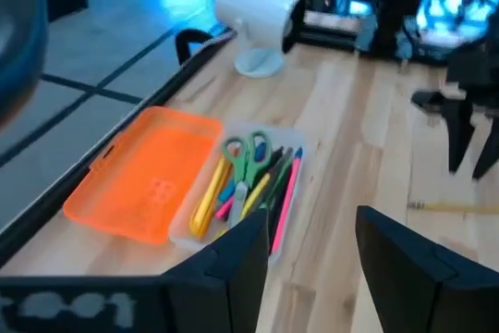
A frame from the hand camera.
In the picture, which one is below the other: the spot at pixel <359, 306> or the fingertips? The spot at pixel <359, 306> appears below the fingertips in the picture.
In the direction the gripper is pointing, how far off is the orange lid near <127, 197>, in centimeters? 27.6 cm from the fingertips.
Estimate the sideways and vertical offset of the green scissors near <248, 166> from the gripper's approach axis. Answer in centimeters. Go 6.8 cm to the left and 8.5 cm down.
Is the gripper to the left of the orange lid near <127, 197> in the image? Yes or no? No
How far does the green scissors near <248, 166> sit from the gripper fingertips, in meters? roughly 0.319 m
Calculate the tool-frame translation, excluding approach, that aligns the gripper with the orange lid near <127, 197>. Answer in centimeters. To center the orange lid near <127, 197> on the tool axis, the gripper moves 23.4 cm to the left and 12.1 cm down.
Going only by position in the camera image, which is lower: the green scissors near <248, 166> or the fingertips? The fingertips are lower in the camera image.
